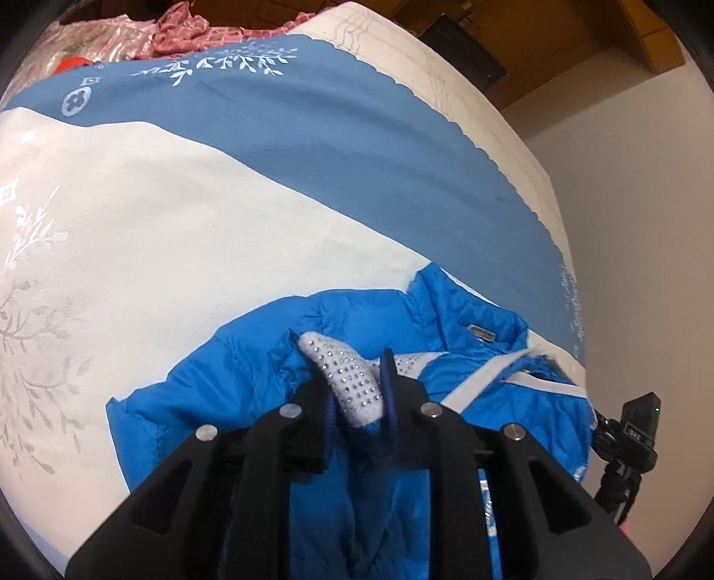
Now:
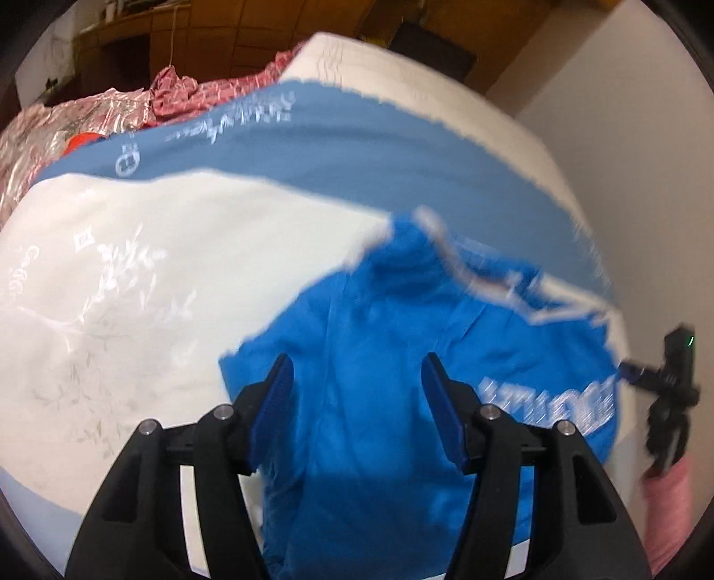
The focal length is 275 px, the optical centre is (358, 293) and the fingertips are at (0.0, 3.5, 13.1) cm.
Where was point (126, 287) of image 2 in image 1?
[23, 271]
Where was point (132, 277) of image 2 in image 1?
[30, 259]
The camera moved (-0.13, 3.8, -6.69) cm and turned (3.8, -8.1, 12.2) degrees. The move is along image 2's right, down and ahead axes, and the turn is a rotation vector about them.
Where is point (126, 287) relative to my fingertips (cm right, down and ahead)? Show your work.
In image 1: (23, 271)
Lens distortion: too large to triangulate
Depth by eye: about 16.1 cm
Right of the camera: about -18.6 cm
Down from the camera: about -0.5 cm
From the fingertips = (right, down, depth) - fingertips = (-18.6, -0.5, 16.1) - (0.0, 3.5, 13.1) = (-18.6, -4.0, 3.0) cm
Would closing now pinch that exact spot? no
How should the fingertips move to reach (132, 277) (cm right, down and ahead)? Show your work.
In image 1: (30, 259)
Lens distortion: too large to triangulate
Depth by eye: about 16.6 cm
Right of the camera: about -18.4 cm
Down from the camera: about -1.3 cm
From the fingertips = (right, down, depth) - fingertips = (-18.4, -1.3, 16.6) - (0.0, 3.5, 13.1) = (-18.4, -4.8, 3.5) cm
Would closing now pinch that exact spot? no
